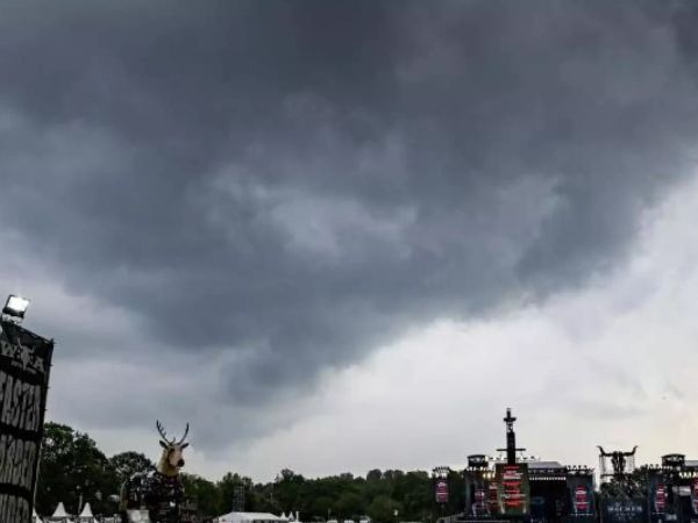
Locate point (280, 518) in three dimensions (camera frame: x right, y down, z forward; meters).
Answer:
(-5.89, 22.27, 69.04)

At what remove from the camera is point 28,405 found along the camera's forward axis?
80.3 ft

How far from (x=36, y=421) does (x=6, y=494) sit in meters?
2.52

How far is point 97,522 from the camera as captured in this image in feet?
173

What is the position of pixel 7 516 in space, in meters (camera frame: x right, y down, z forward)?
(-9.96, 7.44, 23.15)

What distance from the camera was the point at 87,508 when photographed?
63.1 m

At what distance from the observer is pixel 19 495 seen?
2392 cm

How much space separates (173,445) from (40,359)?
538 inches

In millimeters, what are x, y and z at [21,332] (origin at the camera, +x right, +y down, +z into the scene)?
(-10043, 2192, 24356)

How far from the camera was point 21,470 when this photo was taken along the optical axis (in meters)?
24.1

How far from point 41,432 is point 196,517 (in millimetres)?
17213

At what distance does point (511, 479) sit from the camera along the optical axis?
2963 inches

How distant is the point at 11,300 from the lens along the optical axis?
78.3ft

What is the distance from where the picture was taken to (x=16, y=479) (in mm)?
23842

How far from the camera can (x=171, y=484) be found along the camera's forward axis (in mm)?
37277

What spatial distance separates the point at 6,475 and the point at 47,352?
4.12 metres
